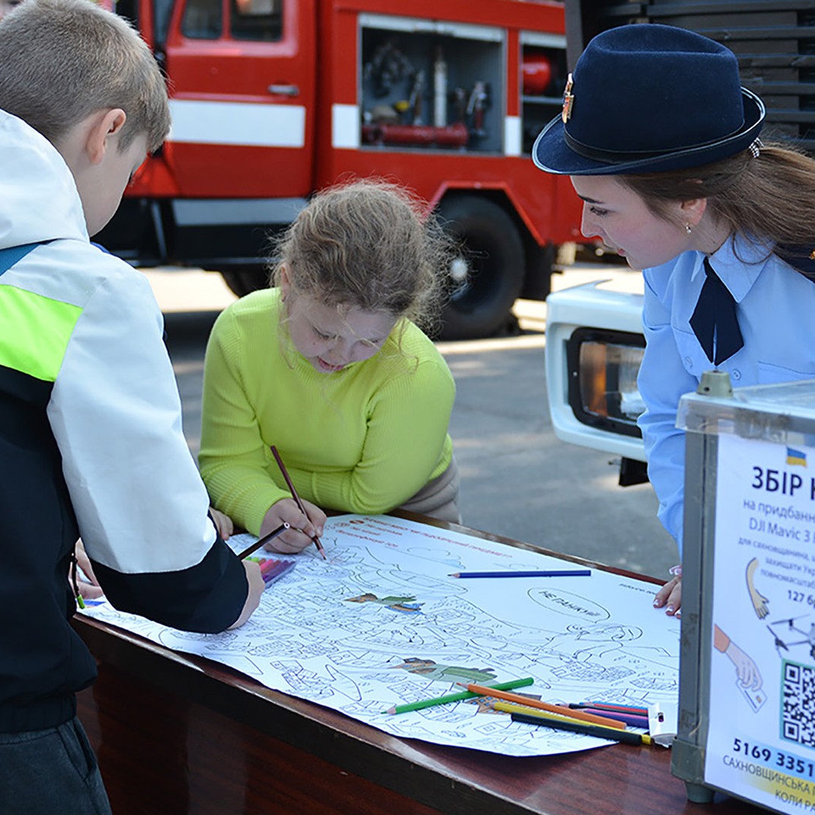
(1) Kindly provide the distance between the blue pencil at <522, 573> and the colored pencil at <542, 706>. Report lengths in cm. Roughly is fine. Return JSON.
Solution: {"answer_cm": 47}
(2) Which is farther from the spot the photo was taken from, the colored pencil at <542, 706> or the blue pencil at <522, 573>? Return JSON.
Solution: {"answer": "blue pencil"}
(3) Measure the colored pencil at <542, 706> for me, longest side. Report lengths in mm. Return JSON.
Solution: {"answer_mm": 167}
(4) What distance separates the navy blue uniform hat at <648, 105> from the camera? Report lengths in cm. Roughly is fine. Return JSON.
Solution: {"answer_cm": 229}
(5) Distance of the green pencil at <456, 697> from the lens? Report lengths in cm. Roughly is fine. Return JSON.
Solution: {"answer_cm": 208}
